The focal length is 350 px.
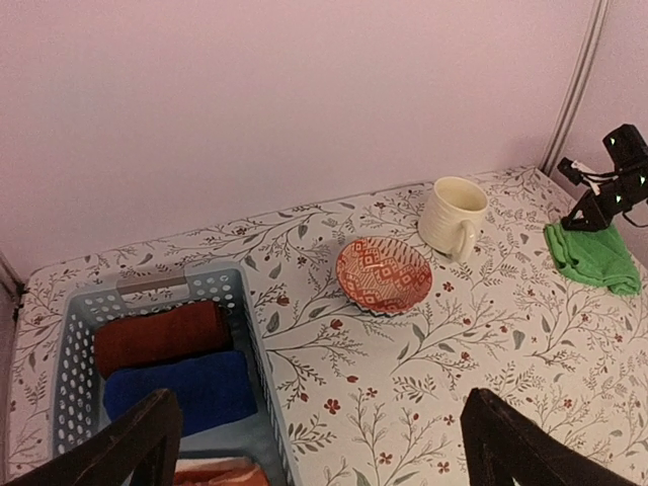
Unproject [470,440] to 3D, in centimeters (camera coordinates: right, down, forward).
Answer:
(4.6, 6.2, 8.7)

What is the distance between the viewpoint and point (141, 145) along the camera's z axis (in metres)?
0.395

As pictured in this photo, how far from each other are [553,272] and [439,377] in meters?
0.303

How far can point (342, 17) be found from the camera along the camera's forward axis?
0.383 m

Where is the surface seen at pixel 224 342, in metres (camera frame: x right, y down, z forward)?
(-0.098, 0.105, 0.328)

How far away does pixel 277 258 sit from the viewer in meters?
0.486

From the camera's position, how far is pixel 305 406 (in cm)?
33.2

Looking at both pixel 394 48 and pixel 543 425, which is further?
pixel 394 48

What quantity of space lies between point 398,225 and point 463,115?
0.806 ft

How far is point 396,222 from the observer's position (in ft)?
1.833

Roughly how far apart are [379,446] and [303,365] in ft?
0.404

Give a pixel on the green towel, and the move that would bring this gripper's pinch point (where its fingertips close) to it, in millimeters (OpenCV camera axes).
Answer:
(597, 258), offset (496, -15, 388)

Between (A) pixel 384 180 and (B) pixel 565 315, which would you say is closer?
(B) pixel 565 315

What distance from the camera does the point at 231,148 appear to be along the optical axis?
0.453 m

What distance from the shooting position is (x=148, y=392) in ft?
0.866

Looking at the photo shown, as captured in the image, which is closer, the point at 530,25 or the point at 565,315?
the point at 565,315

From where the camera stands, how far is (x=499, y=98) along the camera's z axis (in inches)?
22.64

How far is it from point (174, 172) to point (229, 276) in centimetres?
18.6
